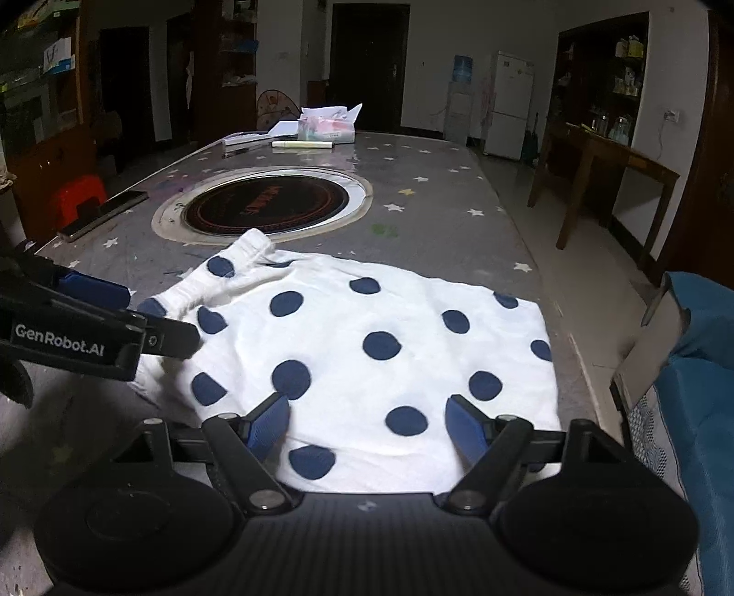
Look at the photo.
Query: which is deeper pixel (166, 217) or pixel (140, 395)
Result: Pixel (166, 217)
Query: I need the actual distance from pixel (166, 217) to pixel (168, 137), not the on-screen one. A rough figure will do.
Result: About 4.9 metres
Query: How far does pixel (140, 395) sit from pixel (457, 125)? A rough figure will do.
Result: About 4.8 metres
Query: Is the gap between the camera and pixel (457, 125) smaller than 7 metres? Return a boolean.
Result: True
Query: Pixel (198, 96) — depth? A rough figure will do.
Result: About 2.8 metres
